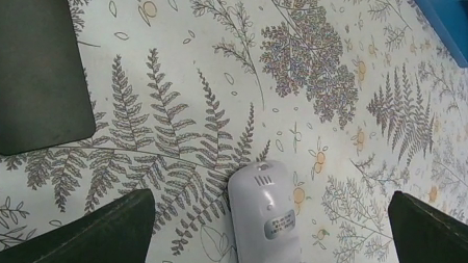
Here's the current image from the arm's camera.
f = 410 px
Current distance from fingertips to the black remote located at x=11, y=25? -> around 11.2 cm
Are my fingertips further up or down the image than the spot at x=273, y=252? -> up
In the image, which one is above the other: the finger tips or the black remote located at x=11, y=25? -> the black remote located at x=11, y=25
